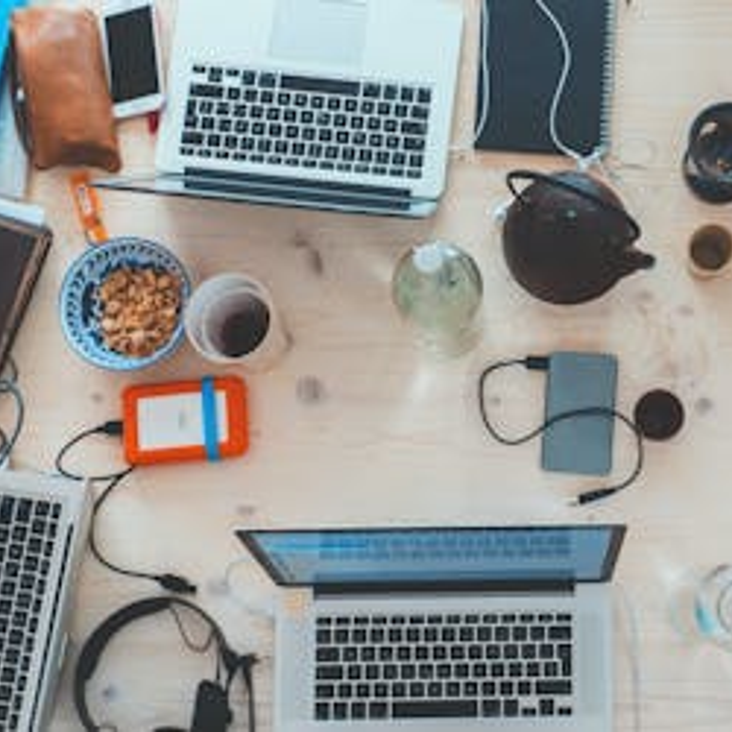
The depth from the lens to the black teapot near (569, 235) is 1416 mm.
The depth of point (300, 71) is 1544 mm.
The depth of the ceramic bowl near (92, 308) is 1531 mm.
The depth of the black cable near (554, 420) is 1544 mm.
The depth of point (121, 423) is 1540 mm.
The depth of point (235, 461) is 1543 mm.
